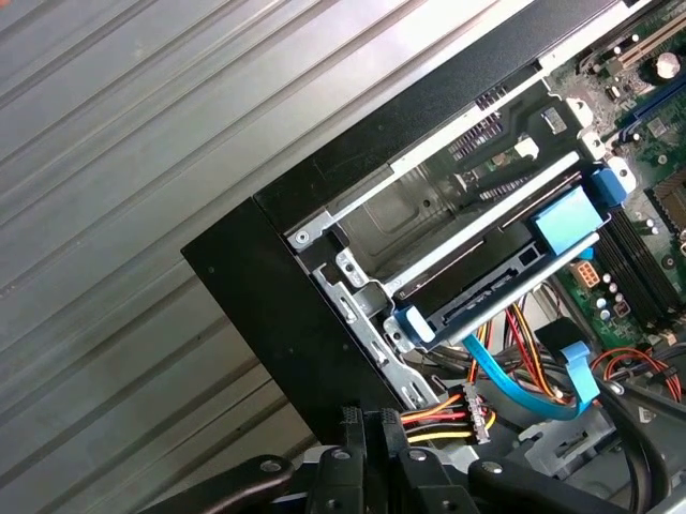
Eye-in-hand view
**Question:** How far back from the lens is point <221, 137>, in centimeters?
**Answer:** 33.6 centimeters.

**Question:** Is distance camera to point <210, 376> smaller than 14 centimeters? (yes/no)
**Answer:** No.

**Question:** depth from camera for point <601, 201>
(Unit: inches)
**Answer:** 7.4 inches.

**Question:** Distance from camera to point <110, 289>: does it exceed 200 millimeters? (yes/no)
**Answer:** Yes.

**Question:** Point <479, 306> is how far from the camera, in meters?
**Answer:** 0.196 meters.

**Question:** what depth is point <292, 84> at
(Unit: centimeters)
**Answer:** 33.6 centimeters.

